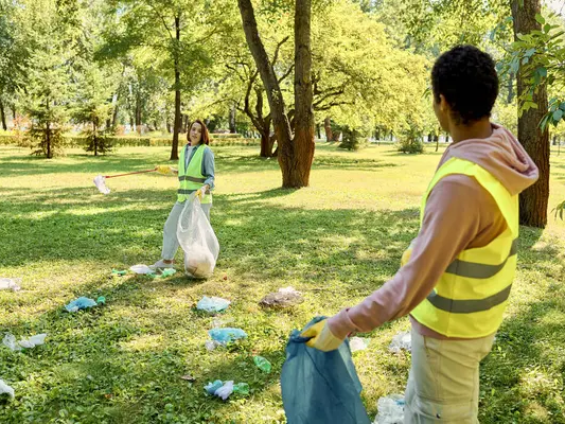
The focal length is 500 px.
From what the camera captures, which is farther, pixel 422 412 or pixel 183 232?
pixel 183 232

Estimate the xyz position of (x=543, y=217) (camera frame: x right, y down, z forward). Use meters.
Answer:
(4.83, 0.11, 9.30)

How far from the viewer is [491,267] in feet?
5.25

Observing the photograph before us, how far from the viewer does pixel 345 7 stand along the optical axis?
74.7 feet

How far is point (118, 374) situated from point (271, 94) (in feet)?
33.9

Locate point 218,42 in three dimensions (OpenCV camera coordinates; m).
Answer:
(-2.89, -7.69, 22.94)

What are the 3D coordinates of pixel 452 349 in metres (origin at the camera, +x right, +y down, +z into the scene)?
(0.56, 0.45, 1.66)

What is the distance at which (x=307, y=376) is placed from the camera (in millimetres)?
1951

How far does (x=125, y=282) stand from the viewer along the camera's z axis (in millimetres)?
5861

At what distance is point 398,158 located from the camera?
31.6 metres

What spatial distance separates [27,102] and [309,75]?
1545cm

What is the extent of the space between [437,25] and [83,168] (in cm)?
1440

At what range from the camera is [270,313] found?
501cm

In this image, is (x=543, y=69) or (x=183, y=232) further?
(x=183, y=232)

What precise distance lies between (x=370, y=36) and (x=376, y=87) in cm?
247

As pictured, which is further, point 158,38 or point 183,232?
point 158,38

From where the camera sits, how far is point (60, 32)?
91.1 feet

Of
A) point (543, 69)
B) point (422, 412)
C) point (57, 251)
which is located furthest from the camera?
point (57, 251)

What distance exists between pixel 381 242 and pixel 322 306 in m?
3.23

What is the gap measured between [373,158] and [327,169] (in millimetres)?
9455

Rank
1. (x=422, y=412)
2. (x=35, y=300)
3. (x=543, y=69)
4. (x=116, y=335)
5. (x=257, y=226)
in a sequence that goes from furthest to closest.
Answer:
(x=257, y=226) → (x=35, y=300) → (x=116, y=335) → (x=543, y=69) → (x=422, y=412)

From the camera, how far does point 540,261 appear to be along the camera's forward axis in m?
7.14

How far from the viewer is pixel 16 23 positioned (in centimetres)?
3432
